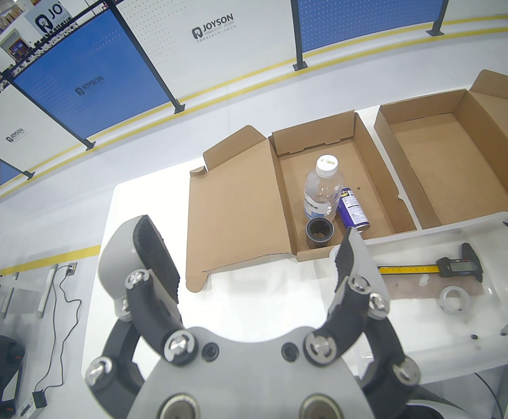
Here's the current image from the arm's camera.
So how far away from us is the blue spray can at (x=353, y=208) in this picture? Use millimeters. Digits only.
375
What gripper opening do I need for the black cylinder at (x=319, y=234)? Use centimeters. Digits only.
5.2
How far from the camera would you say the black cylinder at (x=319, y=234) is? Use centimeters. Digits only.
37.2
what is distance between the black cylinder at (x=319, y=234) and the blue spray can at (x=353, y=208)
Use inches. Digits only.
3.4
